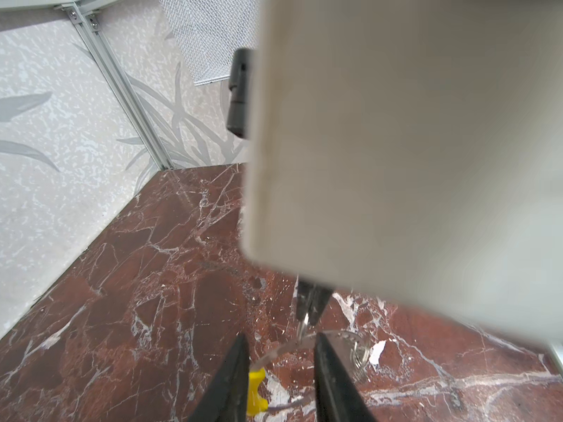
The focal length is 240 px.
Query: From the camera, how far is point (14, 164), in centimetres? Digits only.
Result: 42.5
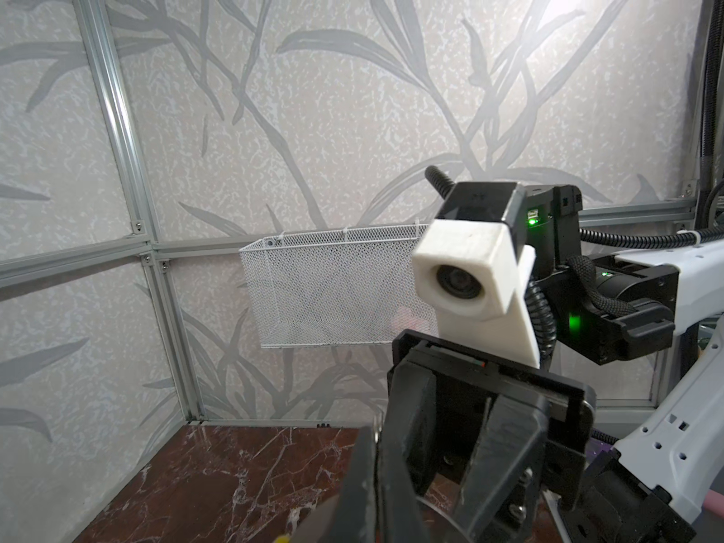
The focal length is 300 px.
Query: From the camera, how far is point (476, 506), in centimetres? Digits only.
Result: 10.5
